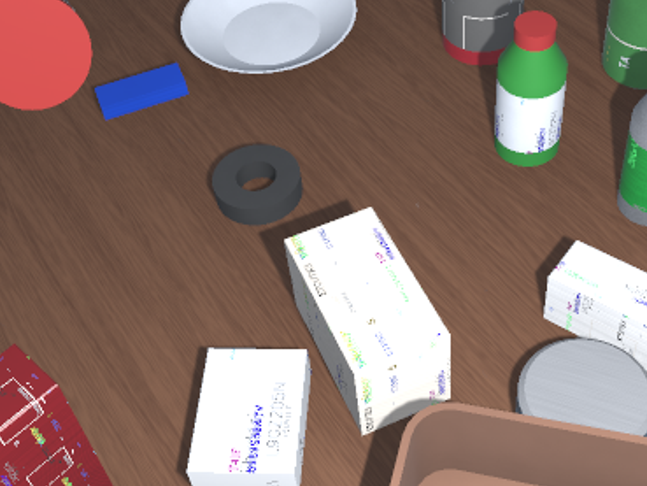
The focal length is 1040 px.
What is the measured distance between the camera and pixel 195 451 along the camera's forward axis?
2.135 feet

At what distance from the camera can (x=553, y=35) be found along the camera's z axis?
0.736 meters

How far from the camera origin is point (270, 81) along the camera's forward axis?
0.909m

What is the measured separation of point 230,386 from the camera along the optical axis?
67.9 centimetres

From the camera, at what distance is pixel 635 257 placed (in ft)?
2.458

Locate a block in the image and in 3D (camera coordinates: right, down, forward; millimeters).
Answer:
(141, 92), at (-157, -130, 894)

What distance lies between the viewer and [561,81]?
760 mm

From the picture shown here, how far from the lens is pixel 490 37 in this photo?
87.4 centimetres

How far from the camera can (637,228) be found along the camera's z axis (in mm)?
766

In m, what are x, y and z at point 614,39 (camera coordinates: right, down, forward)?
(0.236, -0.165, 0.836)

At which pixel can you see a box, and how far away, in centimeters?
(7,481), 54.6 centimeters
